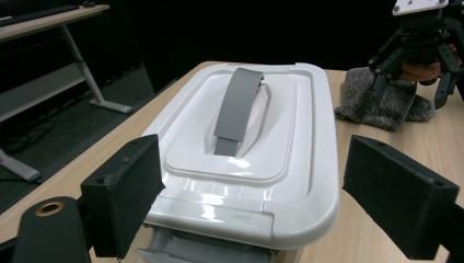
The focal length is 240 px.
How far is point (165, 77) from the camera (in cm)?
168.8
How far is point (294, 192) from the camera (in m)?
0.16
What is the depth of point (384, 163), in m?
0.08
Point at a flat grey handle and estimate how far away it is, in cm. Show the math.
Position in the image: (238, 103)
Edges: (221, 107), (248, 116)
Size in the image = sqrt((248 - 221)^2 + (116 - 107)^2) = 28 px
Real size ≈ 2.3 cm
Depth = focal length * real size / size in the image = 240 * 2.3 / 28 = 19.7 cm
